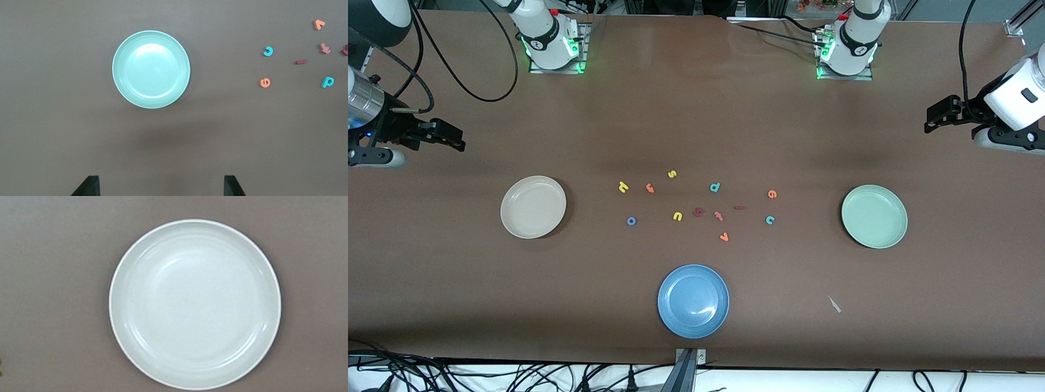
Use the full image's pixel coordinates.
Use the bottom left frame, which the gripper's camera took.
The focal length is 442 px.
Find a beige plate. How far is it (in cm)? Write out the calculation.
Location: (194, 303)
Edges: (134, 243), (256, 366)
Size in the image = sqrt((256 - 134)^2 + (366 - 243)^2) = 173 px
Real size: about 20.0 cm
Depth = focal length * real size / size in the image = 442 * 20.0 / 173 = 51.1 cm
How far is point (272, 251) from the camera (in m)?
0.520
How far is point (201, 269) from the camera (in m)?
0.520
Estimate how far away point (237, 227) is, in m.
0.515
